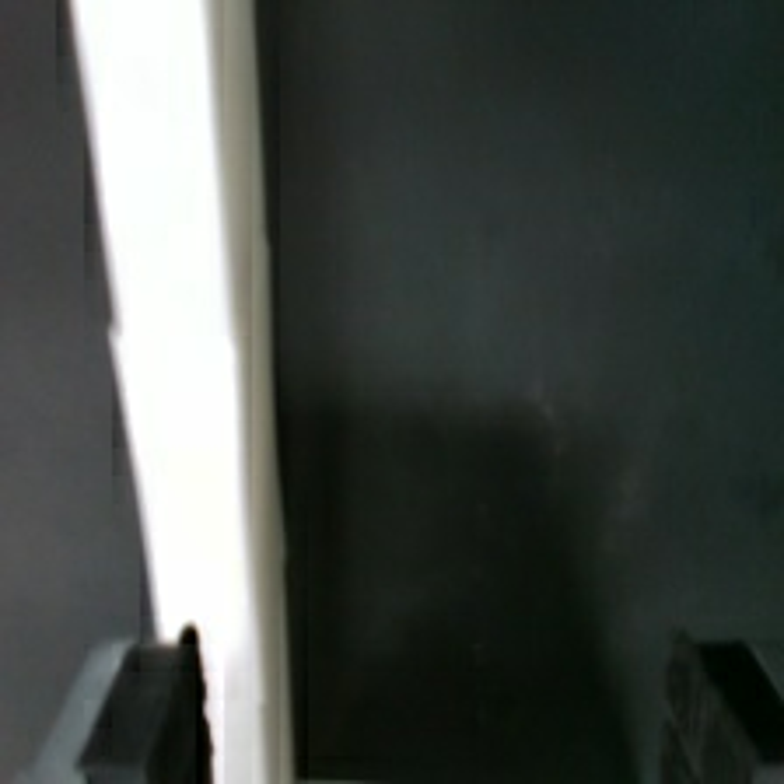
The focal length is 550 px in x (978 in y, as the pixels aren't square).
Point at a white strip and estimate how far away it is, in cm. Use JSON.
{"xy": [169, 85], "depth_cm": 9.1}
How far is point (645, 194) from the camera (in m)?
0.123
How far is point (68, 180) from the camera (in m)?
0.122
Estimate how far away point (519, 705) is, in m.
0.167
